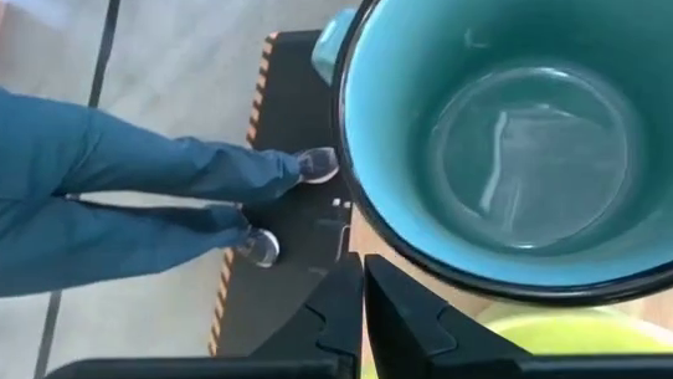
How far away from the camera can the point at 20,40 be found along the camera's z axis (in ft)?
6.864

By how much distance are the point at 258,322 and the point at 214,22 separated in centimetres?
114.9

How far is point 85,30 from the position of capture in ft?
6.272

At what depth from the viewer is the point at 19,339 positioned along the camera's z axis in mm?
1816

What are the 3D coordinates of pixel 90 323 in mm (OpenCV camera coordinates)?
(-1041, 566, 1659)

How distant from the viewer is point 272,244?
4.255 ft

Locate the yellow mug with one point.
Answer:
[571,333]

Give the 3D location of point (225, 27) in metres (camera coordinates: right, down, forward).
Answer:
(-0.429, -0.621, 1.563)

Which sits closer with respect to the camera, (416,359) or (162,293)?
(416,359)

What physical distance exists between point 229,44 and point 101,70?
726 mm

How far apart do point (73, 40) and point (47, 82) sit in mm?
248

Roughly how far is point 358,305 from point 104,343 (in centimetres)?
190.4

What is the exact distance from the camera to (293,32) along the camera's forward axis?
139.1cm

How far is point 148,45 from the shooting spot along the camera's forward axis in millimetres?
1728

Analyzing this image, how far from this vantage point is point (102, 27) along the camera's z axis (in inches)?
73.44

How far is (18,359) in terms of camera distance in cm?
180.3

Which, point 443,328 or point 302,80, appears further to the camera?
point 302,80
